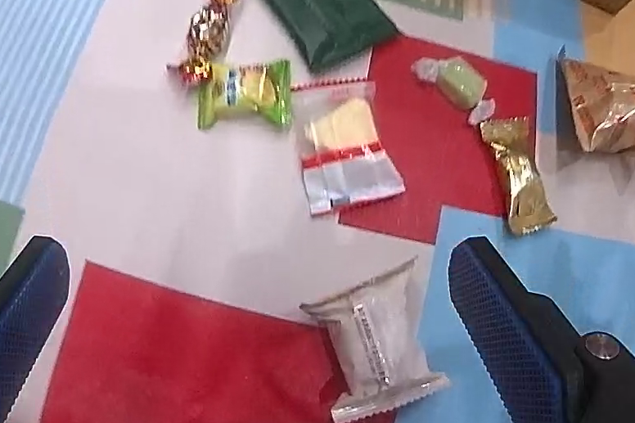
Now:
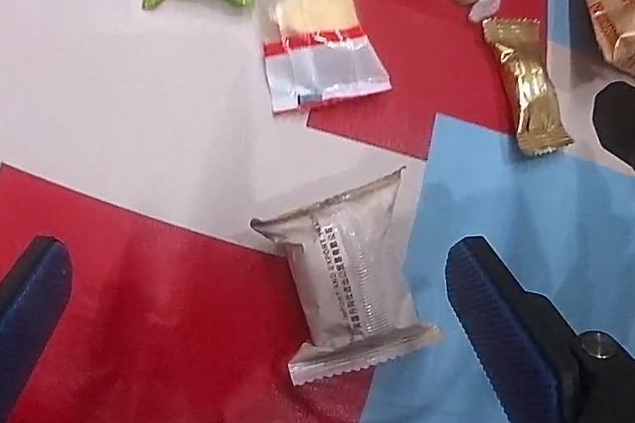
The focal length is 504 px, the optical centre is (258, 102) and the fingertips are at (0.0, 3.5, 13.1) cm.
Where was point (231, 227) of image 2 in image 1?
[283, 308]
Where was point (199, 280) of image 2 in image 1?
[257, 349]
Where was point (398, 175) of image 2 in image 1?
[412, 262]
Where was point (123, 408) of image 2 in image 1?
out of view
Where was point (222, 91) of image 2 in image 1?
[268, 197]
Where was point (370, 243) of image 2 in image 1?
[392, 317]
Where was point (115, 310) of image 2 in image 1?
[189, 375]
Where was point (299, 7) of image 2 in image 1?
[329, 126]
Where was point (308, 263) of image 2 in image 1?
[344, 334]
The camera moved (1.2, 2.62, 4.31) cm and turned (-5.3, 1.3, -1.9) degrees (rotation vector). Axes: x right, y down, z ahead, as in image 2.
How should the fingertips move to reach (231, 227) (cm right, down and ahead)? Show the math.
Match in image 1: (283, 308)
Lens distortion: small
Without the rotation = (283, 308) rotated by (5.3, -1.3, 1.9) degrees = (265, 256)
Shift in x = 265 - 231 = 34 px
Pixels from centre = 265 - 258 = 7 px
Depth = (focal length · move right - pixels from centre · move ahead) / shift = (504 · 1.2 - 7 · 4.31) / 34 = (604.8 - 30.17) / 34 = 574.63 / 34 = 16.9 cm
Right of the camera = (x - centre x) · depth / focal length = (231 - 258) · 16.9 / 504 = -0.9 cm
Down from the camera = (y - centre y) · depth / focal length = (227 - 102) · 16.9 / 504 = 4.2 cm
From the fingertips = (right, down, depth) - fingertips = (-0.9, 4.2, 16.9) - (0.0, 3.5, 13.1) = (-0.9, 0.7, 3.8) cm
Between the fingers? no
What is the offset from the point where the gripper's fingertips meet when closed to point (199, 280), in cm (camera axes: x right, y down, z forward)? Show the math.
Match in image 1: (257, 349)
Lens distortion: significant, but it mostly cancels in the depth
Without the rotation = (257, 349) rotated by (5.3, -1.3, 1.9) degrees = (239, 293)
Shift in x = 239 - 199 = 40 px
Pixels from centre = 239 - 258 = -19 px
Depth = (focal length · move right - pixels from centre · move ahead) / shift = (504 · 1.2 - (-19) · 4.31) / 40 = (604.8 - (-81.89)) / 40 = 686.69 / 40 = 17.2 cm
Right of the camera ≈ -2.1 cm
Down from the camera ≈ 6.4 cm
From the fingertips = (right, down, depth) - fingertips = (-2.1, 6.4, 17.2) - (0.0, 3.5, 13.1) = (-2.1, 2.9, 4.1) cm
Between the fingers? no
